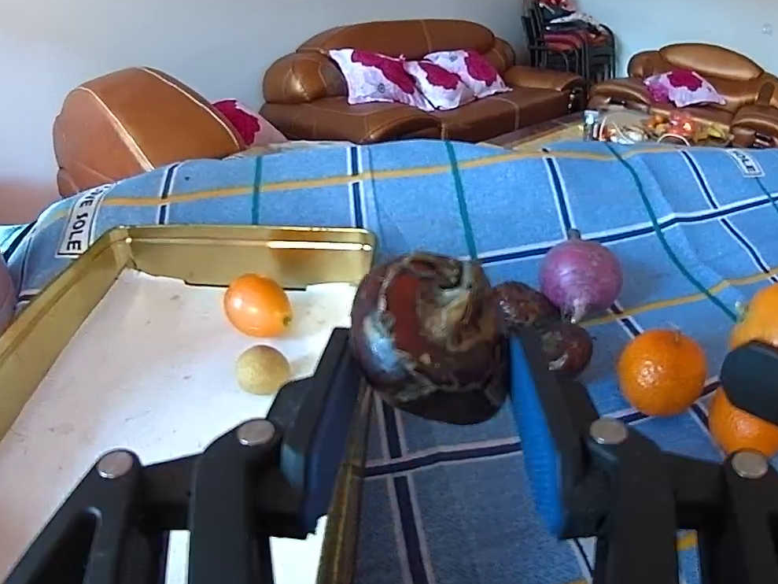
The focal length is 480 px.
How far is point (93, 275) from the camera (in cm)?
26.0
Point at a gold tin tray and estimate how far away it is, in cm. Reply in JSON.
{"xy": [53, 297], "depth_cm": 21.8}
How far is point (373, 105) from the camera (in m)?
2.244
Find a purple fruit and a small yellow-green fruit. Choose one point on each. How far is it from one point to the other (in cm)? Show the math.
Purple fruit: at (578, 274), depth ~ 27.0 cm
Small yellow-green fruit: at (261, 370), depth ~ 21.4 cm
Offset in the image plane ~ 17.2 cm
Depth offset = 27.0 - 21.4 = 5.6 cm
Total distance = sqrt(offset in the image plane**2 + depth offset**2) = sqrt(17.2**2 + 5.6**2) = 18.1 cm
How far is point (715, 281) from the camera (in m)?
0.314
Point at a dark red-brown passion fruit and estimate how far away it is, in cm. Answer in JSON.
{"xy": [426, 340], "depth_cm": 10.1}
